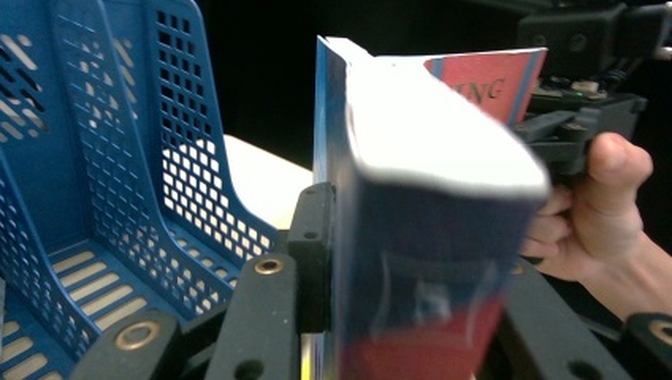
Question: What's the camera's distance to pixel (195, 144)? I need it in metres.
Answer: 0.373 metres

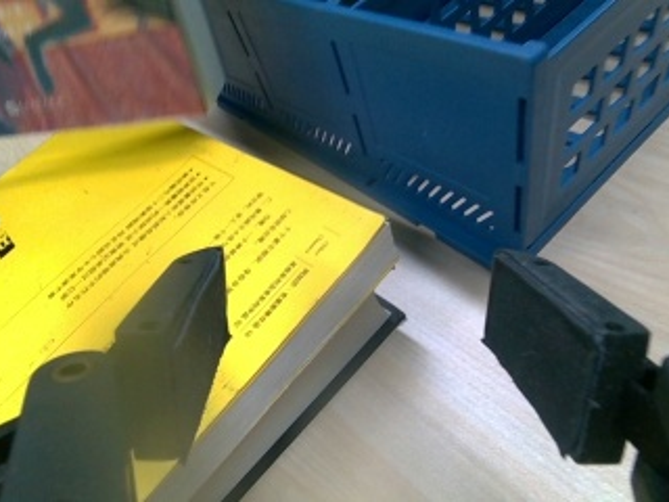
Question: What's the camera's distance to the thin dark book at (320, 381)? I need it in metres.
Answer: 0.176 metres

